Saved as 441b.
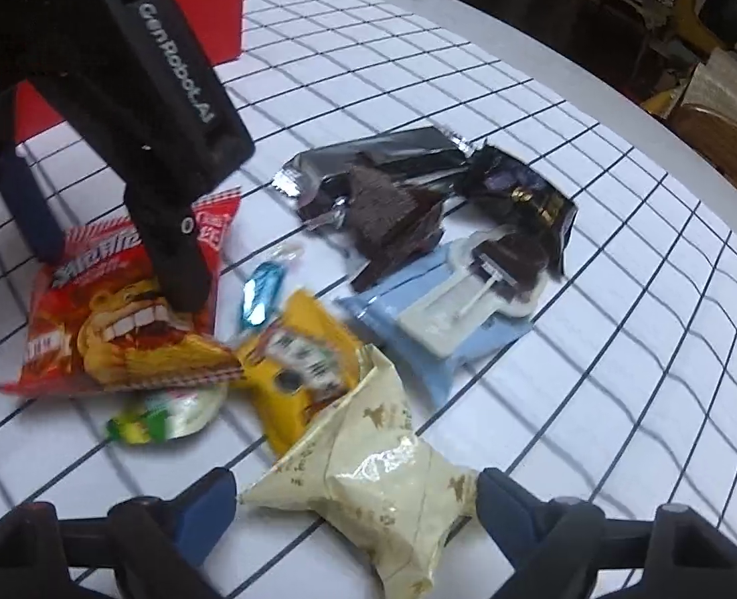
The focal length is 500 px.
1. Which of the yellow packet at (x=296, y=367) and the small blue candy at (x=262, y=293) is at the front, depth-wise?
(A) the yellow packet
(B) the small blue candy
(A)
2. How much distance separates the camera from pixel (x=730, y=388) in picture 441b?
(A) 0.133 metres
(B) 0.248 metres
(B)
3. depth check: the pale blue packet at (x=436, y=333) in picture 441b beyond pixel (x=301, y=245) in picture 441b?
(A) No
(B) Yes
(A)
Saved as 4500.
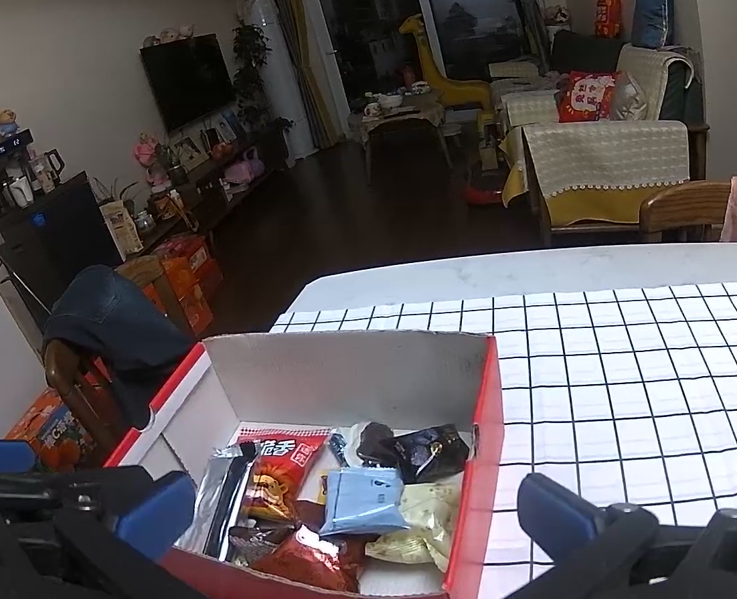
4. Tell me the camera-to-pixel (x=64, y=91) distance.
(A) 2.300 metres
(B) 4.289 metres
(A)
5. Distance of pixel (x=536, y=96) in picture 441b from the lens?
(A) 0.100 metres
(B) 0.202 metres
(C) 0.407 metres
(C)
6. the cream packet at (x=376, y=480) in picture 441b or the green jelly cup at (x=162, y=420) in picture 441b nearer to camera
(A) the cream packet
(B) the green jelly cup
(A)
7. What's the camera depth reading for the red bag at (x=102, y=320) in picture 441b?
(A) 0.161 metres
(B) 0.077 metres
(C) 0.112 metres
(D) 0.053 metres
(A)
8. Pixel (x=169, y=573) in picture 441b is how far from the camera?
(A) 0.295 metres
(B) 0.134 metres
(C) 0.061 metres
(C)
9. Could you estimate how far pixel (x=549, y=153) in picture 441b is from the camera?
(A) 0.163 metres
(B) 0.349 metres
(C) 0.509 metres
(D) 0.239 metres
(B)
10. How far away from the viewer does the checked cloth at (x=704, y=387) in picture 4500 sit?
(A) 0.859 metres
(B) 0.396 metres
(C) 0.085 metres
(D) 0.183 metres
(B)
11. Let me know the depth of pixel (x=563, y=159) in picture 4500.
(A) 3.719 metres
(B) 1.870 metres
(B)
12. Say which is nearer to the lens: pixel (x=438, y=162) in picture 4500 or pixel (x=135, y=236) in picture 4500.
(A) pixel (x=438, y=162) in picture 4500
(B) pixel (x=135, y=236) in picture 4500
(B)
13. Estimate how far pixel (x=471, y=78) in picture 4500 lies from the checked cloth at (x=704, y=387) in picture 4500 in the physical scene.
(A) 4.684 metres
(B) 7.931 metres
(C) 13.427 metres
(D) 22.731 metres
(A)
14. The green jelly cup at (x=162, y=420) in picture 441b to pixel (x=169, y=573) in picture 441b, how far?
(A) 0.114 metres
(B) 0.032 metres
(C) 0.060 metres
(A)
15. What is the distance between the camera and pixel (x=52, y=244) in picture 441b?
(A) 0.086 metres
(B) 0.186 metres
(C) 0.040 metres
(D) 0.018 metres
(B)
